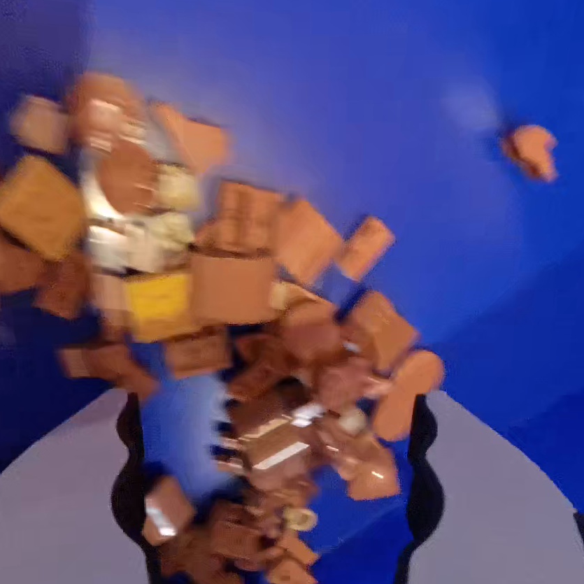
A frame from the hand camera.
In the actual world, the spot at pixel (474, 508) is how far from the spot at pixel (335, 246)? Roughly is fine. ~9 centimeters
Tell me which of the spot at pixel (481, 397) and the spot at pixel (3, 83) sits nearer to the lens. The spot at pixel (3, 83)
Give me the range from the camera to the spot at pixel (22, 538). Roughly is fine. ~8 centimeters
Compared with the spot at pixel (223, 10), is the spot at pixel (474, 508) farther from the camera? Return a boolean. False
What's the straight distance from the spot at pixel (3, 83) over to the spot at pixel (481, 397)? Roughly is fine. ~16 centimeters
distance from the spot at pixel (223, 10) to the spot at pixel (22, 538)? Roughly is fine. ~12 centimeters
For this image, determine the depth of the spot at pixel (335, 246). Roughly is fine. ~16 centimeters
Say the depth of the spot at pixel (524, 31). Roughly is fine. ~17 centimeters
